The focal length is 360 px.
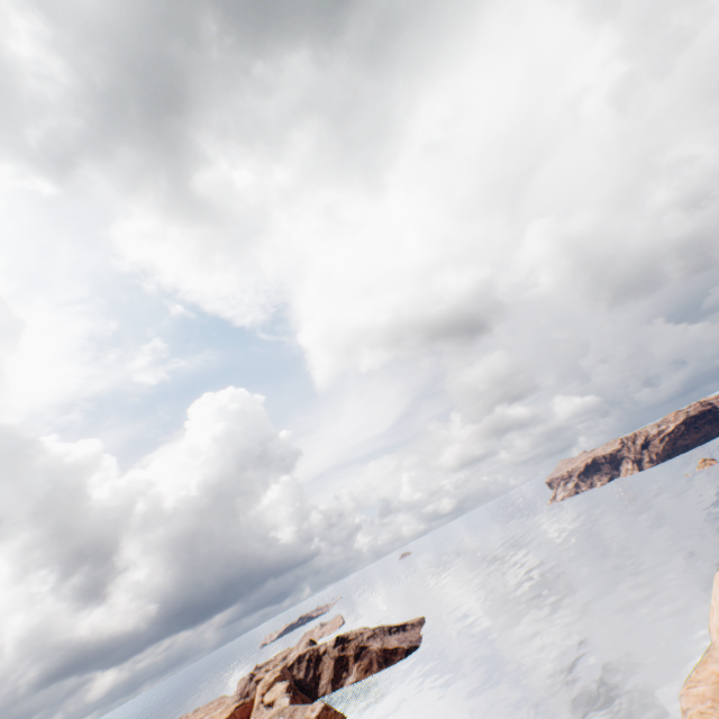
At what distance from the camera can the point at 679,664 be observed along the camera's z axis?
42188 mm

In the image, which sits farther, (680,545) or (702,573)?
(680,545)

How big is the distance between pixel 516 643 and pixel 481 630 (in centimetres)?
1545

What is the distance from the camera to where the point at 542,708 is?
153 feet

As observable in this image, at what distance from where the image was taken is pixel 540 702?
4778 cm

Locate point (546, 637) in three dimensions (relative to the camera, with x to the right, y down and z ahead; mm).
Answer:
(32861, 48847, 63156)

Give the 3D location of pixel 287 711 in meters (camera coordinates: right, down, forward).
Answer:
(-13.42, 65.21, 66.56)

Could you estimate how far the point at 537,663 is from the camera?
187ft

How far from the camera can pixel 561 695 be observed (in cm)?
4709

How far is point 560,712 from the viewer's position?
4428cm

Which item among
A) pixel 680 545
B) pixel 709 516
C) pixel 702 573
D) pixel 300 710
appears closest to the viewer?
pixel 702 573

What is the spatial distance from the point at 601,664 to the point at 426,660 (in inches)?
1716

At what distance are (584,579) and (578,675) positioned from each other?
35751 mm

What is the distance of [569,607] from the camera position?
6988 centimetres

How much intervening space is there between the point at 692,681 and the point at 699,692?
684mm

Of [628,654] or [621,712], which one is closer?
[621,712]

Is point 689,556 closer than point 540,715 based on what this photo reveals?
No

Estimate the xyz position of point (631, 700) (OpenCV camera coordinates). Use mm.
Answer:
(30786, 38530, 40625)

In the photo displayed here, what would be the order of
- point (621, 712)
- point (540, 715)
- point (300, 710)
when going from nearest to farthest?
point (621, 712) < point (540, 715) < point (300, 710)

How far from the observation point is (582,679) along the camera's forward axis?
48156 mm

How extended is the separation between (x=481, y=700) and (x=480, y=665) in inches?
447

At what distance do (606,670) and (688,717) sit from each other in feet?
173

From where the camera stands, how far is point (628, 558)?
77.6 metres
